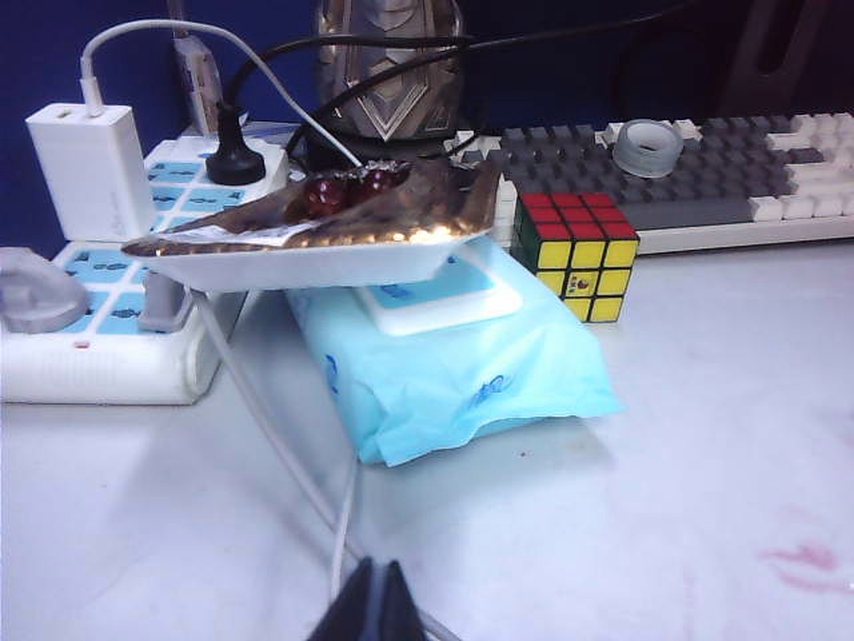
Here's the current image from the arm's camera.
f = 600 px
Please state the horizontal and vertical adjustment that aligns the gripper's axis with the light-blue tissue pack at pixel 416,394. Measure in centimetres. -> The gripper should go 0.1 centimetres to the left and 6.5 centimetres down.
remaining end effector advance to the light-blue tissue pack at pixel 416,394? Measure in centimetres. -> 13.6 centimetres.
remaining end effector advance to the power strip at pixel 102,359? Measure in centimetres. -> 16.2 centimetres.
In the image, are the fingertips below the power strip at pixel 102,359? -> Yes.
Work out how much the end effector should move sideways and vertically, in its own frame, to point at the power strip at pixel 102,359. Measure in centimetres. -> The in-plane displacement from the gripper axis to the power strip at pixel 102,359 amounts to 14.1 centimetres to the left and 6.6 centimetres down.
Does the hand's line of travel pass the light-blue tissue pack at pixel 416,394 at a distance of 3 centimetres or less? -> no
